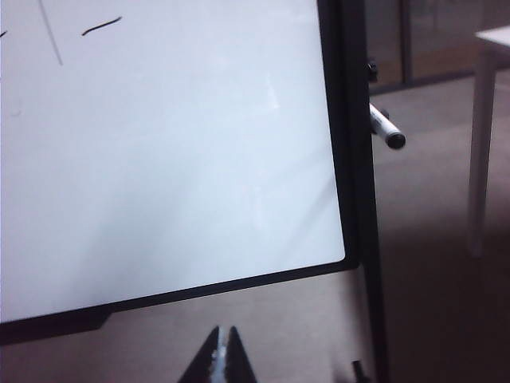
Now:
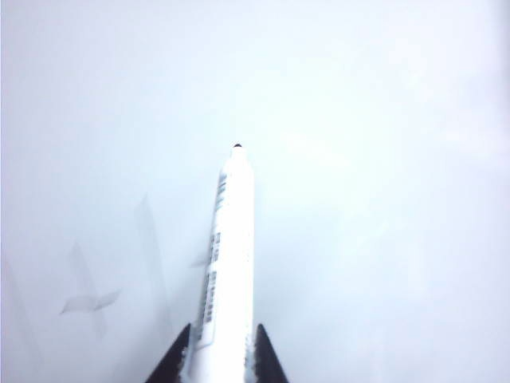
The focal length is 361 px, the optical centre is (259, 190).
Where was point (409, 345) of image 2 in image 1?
[242, 12]
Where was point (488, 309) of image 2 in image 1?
out of view
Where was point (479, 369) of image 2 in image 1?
[285, 19]
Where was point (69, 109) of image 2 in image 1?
out of view
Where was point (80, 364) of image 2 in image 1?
out of view
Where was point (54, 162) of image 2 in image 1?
out of view
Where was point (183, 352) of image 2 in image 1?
on the gripper
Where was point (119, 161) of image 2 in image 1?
out of view
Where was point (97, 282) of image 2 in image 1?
out of view
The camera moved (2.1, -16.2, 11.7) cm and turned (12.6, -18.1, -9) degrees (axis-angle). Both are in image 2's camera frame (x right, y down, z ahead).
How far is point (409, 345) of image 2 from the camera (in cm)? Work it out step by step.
Match in image 1: (242, 12)
Lens distortion: small
Corrected for the turn = (242, 12) rotated by (-12.6, 18.1, 9) degrees = (377, 105)
Parallax in y = 105 - 345 = -240 px
Pixels from centre = 105 - 190 = -85 px
Depth = (focal length * move down - pixels from centre * move ahead) / parallax = (361 * (-16.2) - (-85) * 11.7) / (-240) = (-5848.2 - (-994.5)) / (-240) = -4853.7 / (-240) = 20.2 cm
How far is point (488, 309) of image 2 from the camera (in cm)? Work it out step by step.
Match in image 1: out of view, so can't triangulate
Estimated depth ~ 18.8 cm
